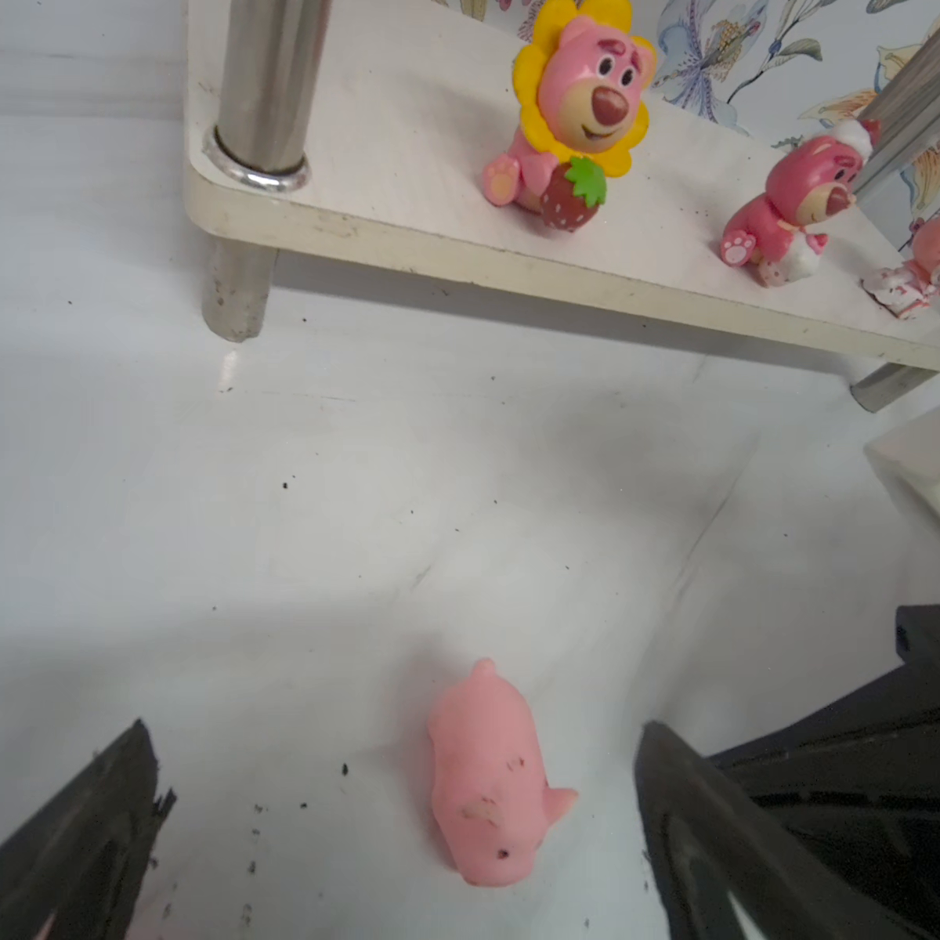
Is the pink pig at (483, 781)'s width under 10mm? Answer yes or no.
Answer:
No
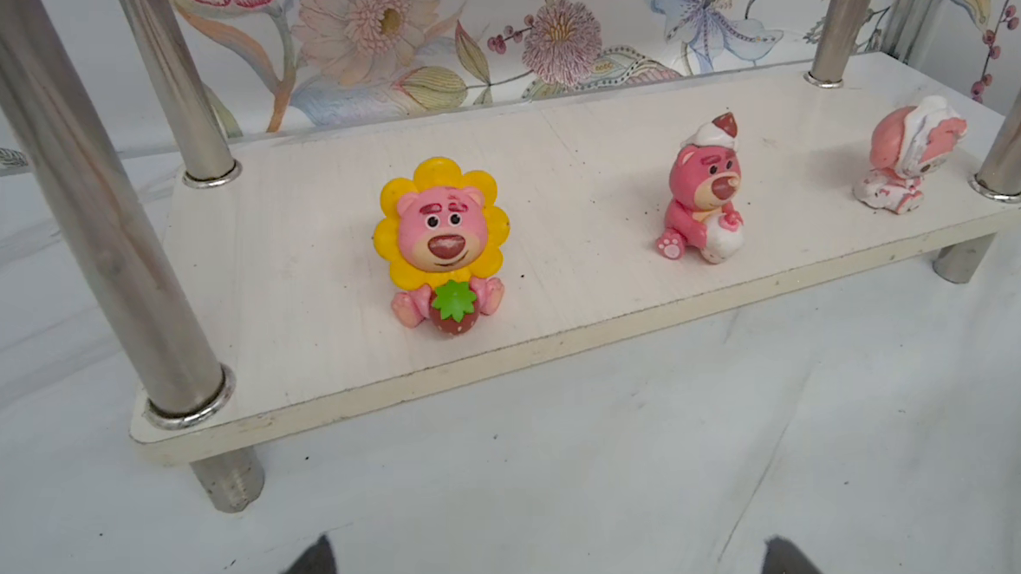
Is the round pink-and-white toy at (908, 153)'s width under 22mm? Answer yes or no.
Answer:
No
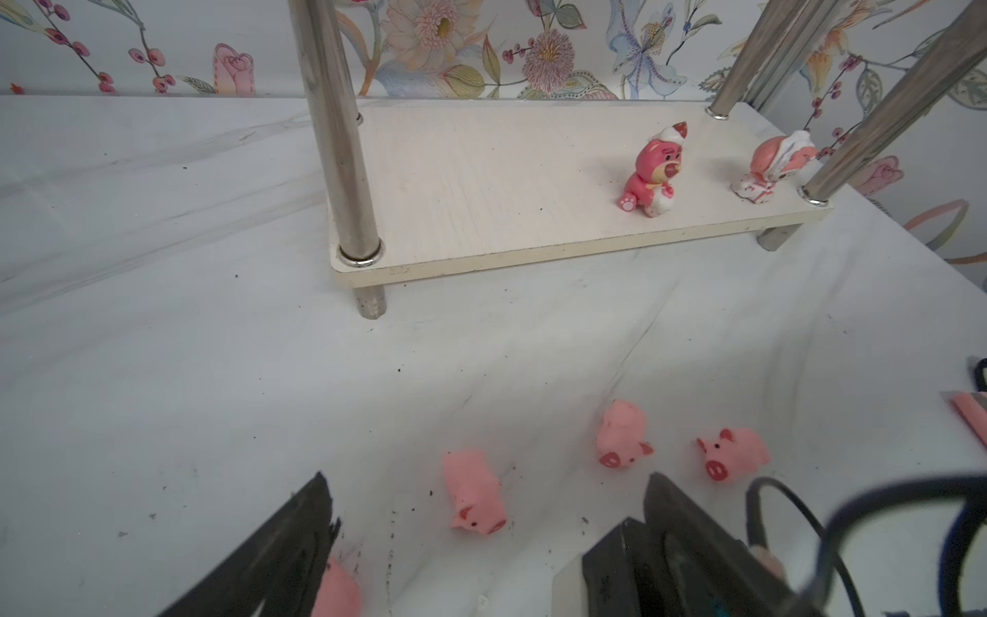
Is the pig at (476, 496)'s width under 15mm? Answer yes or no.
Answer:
No
